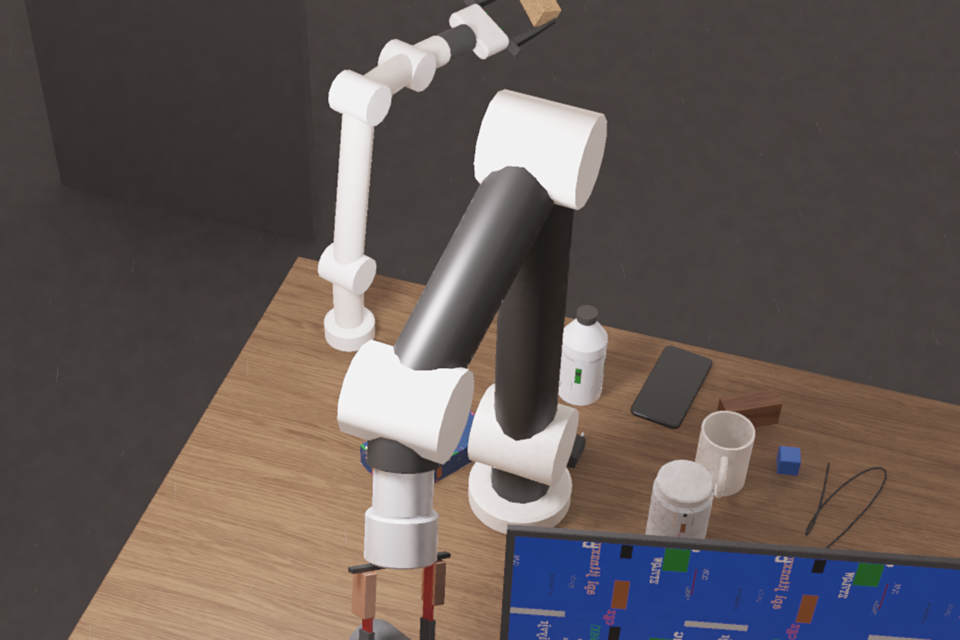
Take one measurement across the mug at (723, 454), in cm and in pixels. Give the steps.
Real size ≈ 7.0 cm
Edges: (697, 449), (748, 460)
Size in the image = √((748 - 697)² + (460 - 449)²) = 52 px
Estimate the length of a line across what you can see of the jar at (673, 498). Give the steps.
Real size ≈ 7.5 cm
Edges: (652, 495), (711, 504)
Size in the image = √((711 - 652)² + (504 - 495)²) = 60 px
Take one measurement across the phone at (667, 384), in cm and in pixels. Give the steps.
Real size ≈ 7.7 cm
Edges: (649, 375), (694, 398)
Size in the image = √((694 - 649)² + (398 - 375)²) = 51 px
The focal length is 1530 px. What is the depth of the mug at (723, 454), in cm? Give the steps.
Distance from the camera = focal length · real size / size in the image = 1530 · 7.0 / 52 = 206.0 cm
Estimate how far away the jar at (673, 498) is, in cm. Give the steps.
Distance from the camera = focal length · real size / size in the image = 1530 · 7.5 / 60 = 191.2 cm
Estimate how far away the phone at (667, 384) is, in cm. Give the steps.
Distance from the camera = focal length · real size / size in the image = 1530 · 7.7 / 51 = 231.0 cm
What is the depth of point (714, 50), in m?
4.26
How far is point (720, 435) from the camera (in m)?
2.15
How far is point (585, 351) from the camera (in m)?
2.17
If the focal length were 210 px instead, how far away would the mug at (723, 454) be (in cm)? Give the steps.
Distance from the camera = focal length · real size / size in the image = 210 · 7.0 / 52 = 28.3 cm
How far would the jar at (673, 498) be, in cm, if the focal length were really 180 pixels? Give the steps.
Distance from the camera = focal length · real size / size in the image = 180 · 7.5 / 60 = 22.5 cm
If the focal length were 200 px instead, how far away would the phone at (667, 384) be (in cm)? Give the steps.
Distance from the camera = focal length · real size / size in the image = 200 · 7.7 / 51 = 30.2 cm
